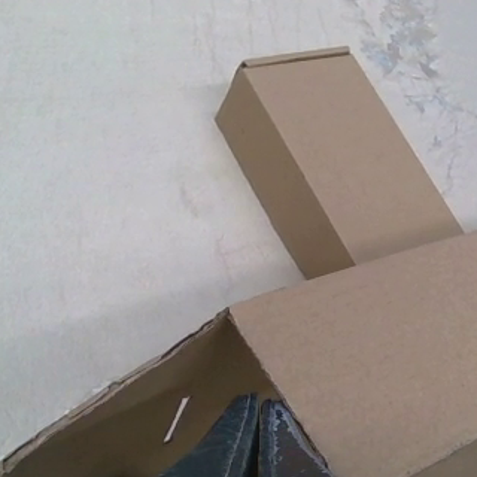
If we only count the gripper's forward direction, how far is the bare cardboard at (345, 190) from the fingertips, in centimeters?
21.3
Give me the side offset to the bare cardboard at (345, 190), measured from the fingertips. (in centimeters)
4.2 right
